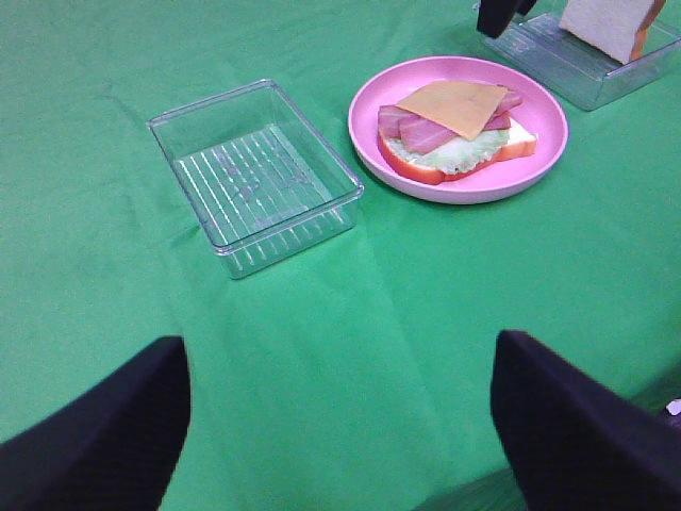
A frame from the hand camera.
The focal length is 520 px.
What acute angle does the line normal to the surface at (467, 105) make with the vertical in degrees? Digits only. 4
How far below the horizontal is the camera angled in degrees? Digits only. 52
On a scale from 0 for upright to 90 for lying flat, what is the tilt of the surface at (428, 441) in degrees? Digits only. 90
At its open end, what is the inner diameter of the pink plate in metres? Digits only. 0.194
